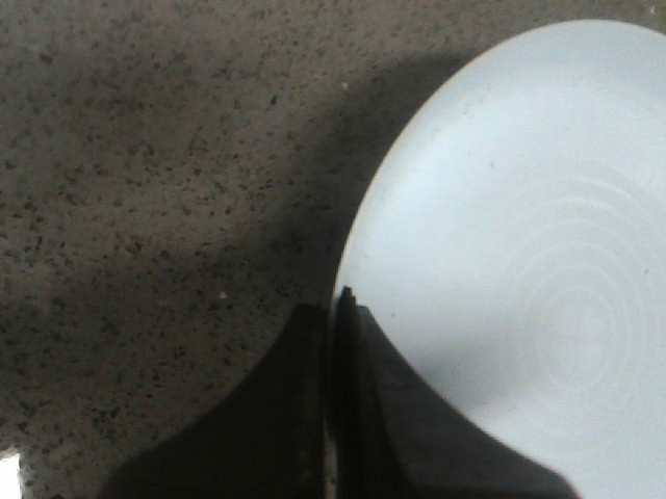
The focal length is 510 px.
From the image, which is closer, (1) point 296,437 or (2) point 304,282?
(1) point 296,437

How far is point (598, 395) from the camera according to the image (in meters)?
0.180

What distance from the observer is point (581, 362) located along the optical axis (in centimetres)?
17.8

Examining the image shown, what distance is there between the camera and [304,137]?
7.05 inches

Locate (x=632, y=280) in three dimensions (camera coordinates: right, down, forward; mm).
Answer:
(109, 20, 188)

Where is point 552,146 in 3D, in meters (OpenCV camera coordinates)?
(0.075, -0.028, 0.176)

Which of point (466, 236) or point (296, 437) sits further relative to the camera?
point (466, 236)

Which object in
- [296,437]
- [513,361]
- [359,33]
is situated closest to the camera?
[296,437]

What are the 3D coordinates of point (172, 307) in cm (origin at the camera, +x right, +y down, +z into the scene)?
(-5.0, 2.5, 15.7)

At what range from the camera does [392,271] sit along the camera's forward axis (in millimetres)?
154

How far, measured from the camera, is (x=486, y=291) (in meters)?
0.167

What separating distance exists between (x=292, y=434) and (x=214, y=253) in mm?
103

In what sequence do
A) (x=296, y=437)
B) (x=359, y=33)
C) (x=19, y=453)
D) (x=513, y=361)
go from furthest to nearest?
(x=359, y=33) → (x=513, y=361) → (x=19, y=453) → (x=296, y=437)

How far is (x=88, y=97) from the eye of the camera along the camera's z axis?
15.7cm

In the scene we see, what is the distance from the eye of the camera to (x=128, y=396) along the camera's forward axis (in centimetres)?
14.9

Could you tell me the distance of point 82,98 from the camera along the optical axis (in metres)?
0.156

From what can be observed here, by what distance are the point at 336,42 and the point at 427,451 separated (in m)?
0.158

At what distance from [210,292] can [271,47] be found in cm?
8.8

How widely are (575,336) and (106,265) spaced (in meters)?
0.155

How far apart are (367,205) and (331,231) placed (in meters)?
0.029

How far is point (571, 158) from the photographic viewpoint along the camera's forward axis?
0.588 feet

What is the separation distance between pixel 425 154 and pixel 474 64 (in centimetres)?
3.1

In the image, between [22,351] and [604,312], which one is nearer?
[22,351]
